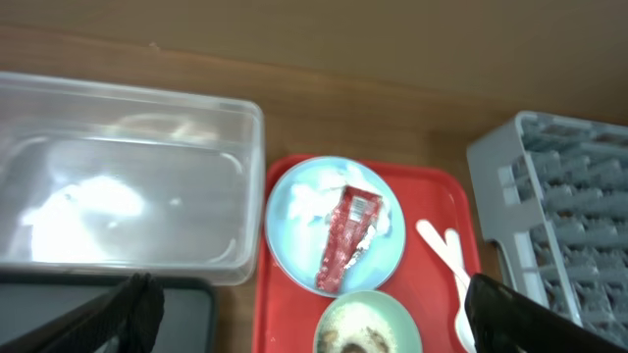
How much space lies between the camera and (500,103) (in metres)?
0.601

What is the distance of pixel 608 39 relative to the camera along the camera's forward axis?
18.64 inches

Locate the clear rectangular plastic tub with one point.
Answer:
(129, 212)

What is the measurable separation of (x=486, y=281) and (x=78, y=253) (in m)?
0.410

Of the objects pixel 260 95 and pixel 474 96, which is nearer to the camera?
pixel 260 95

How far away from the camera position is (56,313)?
1.069 ft

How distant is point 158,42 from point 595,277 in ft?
2.431

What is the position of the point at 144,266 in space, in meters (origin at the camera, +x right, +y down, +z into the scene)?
(-0.190, 0.099, 0.352)

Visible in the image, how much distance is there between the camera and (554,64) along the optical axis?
51.7 centimetres

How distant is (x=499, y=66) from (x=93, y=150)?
2.017 ft

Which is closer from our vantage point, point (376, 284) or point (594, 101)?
point (376, 284)

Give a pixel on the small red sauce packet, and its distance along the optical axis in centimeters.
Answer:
[345, 235], 38.9 centimeters

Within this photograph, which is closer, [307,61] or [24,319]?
[24,319]

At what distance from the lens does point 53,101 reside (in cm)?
34.7

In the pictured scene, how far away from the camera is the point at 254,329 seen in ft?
1.144

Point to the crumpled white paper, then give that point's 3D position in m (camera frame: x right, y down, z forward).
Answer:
(313, 200), at (-0.003, 0.031, 0.434)

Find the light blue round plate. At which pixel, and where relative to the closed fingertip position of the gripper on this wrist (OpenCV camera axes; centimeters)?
[285,230], offset (-3.8, 3.5, 31.3)

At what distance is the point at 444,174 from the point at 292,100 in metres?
0.262

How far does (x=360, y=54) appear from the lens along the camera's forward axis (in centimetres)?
49.9

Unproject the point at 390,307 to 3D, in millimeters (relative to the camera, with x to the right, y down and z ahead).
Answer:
(85, 149, 364)

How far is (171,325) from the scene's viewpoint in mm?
343
